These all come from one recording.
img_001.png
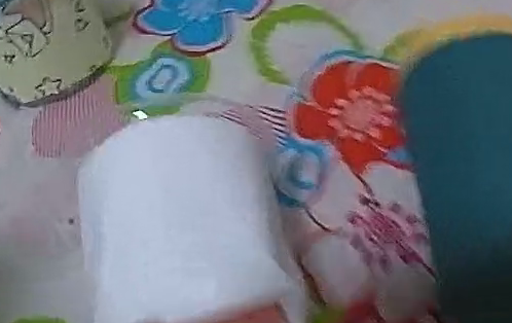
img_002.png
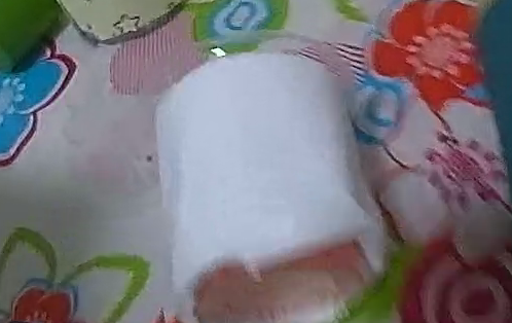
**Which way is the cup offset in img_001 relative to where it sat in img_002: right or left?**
Left

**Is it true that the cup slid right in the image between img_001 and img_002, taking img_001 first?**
Yes

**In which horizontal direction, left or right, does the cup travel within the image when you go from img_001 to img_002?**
Right

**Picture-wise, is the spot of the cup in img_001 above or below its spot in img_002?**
Below

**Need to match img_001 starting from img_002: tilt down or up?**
Up

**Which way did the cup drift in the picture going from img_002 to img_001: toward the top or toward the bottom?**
Toward the bottom

